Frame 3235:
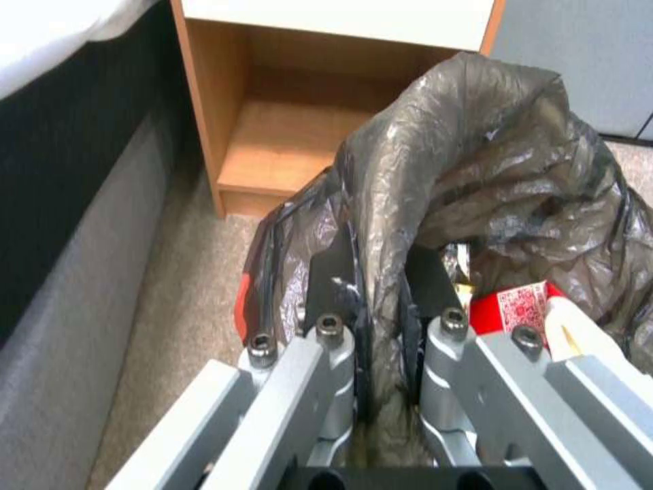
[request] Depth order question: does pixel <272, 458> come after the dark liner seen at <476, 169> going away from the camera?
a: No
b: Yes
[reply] a: No
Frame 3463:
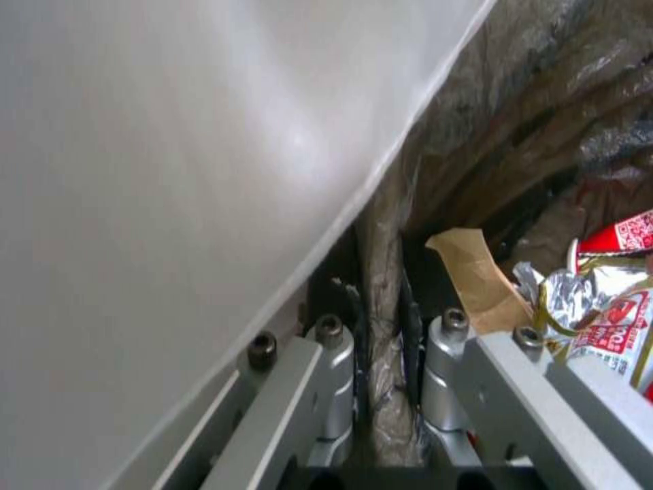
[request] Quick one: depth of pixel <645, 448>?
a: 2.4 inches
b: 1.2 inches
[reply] a: 2.4 inches
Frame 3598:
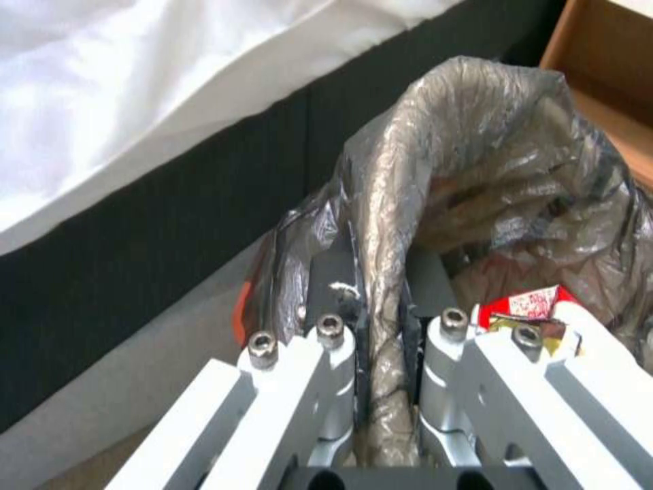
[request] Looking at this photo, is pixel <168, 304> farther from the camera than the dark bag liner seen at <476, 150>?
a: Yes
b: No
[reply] a: Yes
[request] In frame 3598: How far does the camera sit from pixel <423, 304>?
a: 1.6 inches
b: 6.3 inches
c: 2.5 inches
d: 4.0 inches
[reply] d: 4.0 inches
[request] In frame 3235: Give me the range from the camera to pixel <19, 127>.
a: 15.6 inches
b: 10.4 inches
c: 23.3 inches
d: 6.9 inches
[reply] b: 10.4 inches
